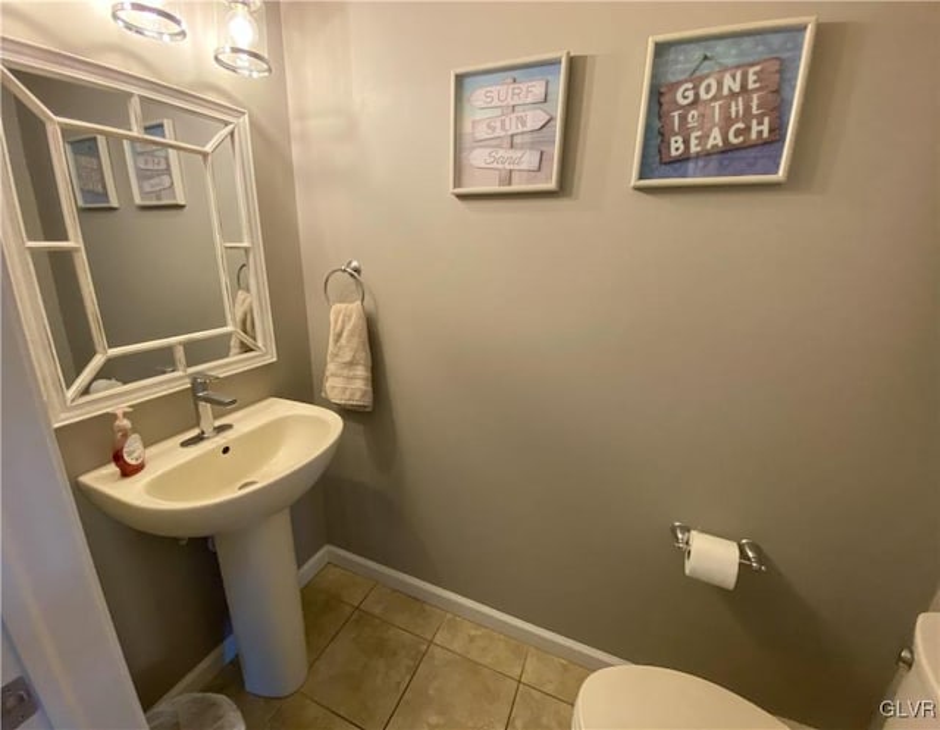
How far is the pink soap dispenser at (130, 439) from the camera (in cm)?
104.2
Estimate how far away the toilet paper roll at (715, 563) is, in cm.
109.1
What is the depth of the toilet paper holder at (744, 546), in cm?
113.3
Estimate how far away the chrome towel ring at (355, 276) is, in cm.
145.7
